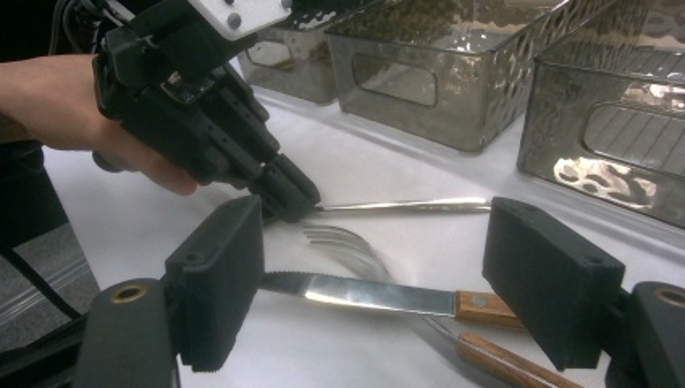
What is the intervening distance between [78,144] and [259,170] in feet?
0.34

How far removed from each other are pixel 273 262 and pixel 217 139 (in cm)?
7.9

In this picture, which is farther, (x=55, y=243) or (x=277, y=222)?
(x=55, y=243)

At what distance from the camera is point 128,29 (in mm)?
162

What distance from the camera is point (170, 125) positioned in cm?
17.2

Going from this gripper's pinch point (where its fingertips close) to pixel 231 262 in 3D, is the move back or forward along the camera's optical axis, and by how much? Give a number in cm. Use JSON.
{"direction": "back", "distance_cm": 3.8}

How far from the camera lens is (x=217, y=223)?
0.08 m

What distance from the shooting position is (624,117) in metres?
0.17

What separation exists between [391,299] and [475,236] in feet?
0.24

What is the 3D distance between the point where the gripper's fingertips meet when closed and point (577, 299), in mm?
60

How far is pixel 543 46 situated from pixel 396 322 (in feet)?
0.77

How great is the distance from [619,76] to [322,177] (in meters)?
0.18

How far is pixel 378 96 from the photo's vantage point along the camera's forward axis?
0.29m

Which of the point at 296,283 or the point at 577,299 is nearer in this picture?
the point at 577,299

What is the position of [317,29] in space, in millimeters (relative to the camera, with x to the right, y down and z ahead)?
(-22, -148, 317)

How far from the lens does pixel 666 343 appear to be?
0.171 feet

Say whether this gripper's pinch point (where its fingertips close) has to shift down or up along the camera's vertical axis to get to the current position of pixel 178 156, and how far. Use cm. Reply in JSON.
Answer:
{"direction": "up", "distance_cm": 2.6}

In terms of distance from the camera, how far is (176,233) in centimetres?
24.5

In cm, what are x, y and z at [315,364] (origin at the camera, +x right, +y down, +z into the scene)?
(-1.2, 7.8, 16.0)

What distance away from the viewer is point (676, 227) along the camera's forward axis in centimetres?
18.6

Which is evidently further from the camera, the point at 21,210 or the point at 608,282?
the point at 21,210

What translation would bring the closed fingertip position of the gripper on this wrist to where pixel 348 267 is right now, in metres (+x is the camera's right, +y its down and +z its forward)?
(-0.005, 0.035, 0.088)

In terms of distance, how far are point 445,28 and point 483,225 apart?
0.33 m

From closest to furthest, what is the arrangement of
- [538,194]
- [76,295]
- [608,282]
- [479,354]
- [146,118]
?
[608,282], [479,354], [146,118], [538,194], [76,295]

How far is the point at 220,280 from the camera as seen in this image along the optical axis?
0.225 ft

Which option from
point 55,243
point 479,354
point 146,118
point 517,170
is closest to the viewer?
point 479,354

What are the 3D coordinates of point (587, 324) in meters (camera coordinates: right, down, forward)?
(0.048, 0.025, 0.068)
